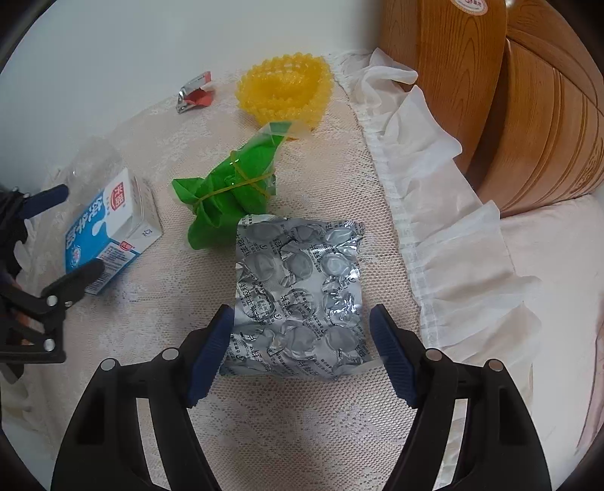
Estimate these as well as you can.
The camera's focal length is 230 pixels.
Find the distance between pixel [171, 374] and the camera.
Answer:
Looks like 6.0 cm.
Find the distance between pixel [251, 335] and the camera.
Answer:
Looks like 11.2 cm.
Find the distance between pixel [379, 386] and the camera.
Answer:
Looks like 11.3 cm.
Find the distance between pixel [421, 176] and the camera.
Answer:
Looks like 15.4 cm.
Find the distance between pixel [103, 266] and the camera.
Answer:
Looks like 11.4 cm.
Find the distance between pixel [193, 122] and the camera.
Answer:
Looks like 21.5 cm.
